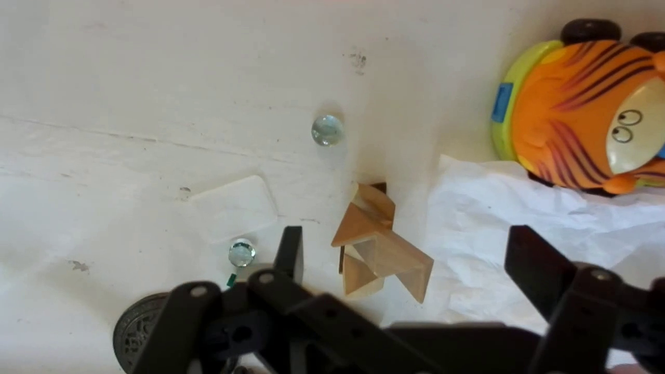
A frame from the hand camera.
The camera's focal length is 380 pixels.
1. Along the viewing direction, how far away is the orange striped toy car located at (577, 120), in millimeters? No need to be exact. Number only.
192
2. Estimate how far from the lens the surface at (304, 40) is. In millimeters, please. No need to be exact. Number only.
223
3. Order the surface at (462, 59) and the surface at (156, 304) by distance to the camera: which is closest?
surface at (462, 59)
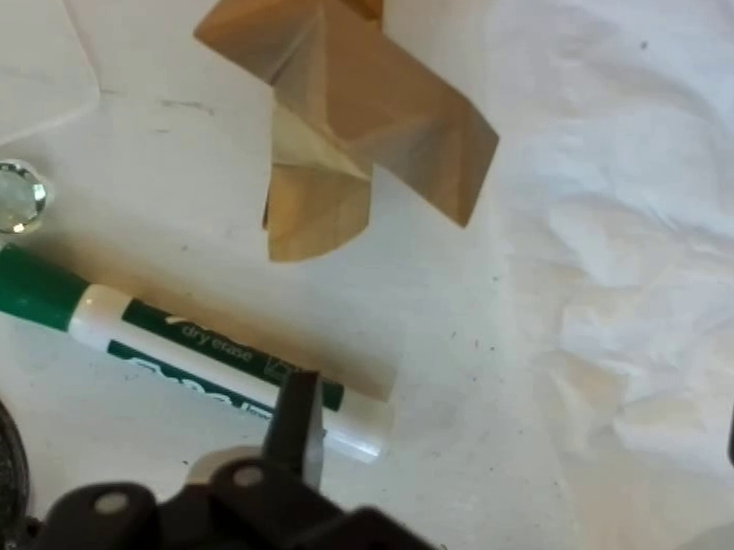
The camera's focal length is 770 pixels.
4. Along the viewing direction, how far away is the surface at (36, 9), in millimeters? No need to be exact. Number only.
200
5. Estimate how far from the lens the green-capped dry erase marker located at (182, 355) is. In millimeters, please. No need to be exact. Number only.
209
